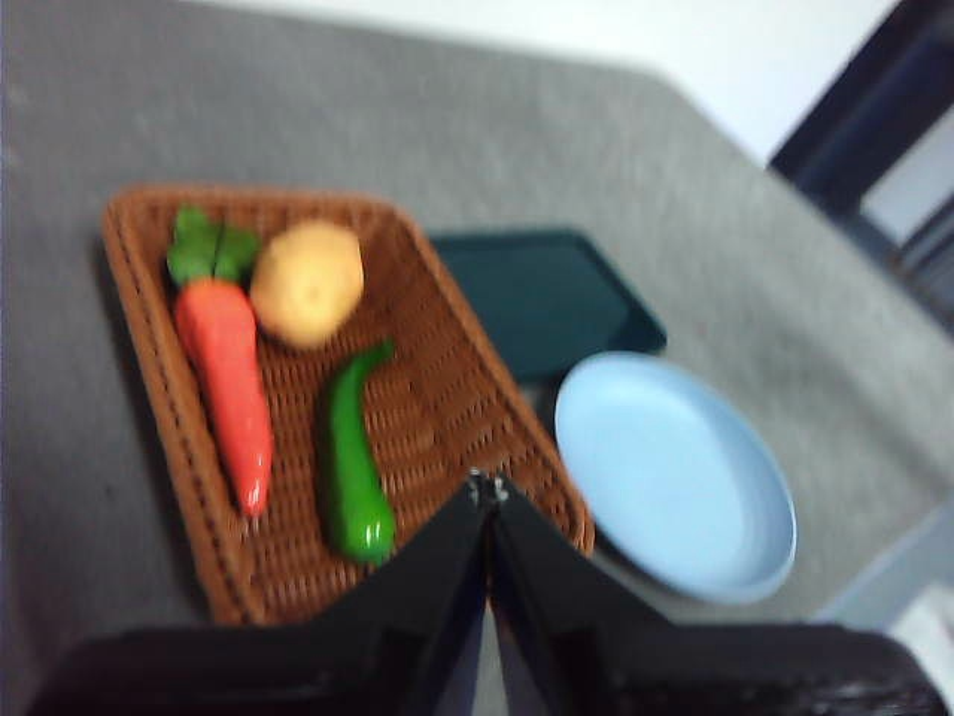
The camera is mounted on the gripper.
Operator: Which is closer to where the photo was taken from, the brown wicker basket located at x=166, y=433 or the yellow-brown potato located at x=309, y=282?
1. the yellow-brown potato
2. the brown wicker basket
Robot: 2
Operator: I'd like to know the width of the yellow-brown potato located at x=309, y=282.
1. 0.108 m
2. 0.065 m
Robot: 2
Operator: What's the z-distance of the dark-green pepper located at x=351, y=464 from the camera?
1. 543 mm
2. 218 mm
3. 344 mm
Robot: 3
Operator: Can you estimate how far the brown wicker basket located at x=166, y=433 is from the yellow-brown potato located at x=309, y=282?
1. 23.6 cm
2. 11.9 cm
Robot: 2
